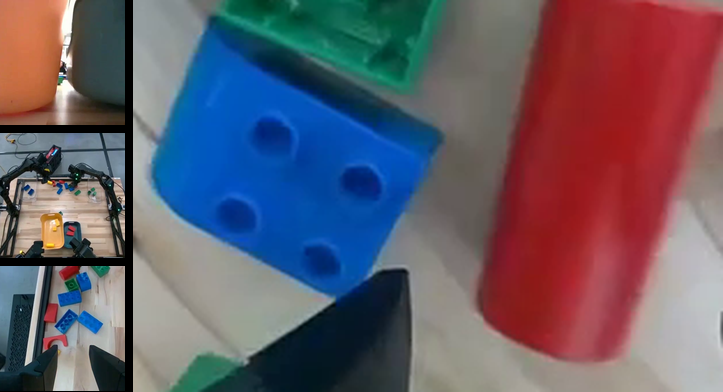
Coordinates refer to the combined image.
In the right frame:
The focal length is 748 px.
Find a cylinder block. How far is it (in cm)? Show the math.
Location: (599, 162)
Endpoints: (508, 152), (676, 193)
Size in the image = √((676 - 508)² + (193 - 152)²) = 173 px
Physical size ≈ 2.8 cm
Distance = focal length × physical size / size in the image = 748 × 2.8 / 173 = 12.1 cm
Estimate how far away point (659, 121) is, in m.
0.110
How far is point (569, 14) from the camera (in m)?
0.111
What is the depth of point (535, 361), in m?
0.153
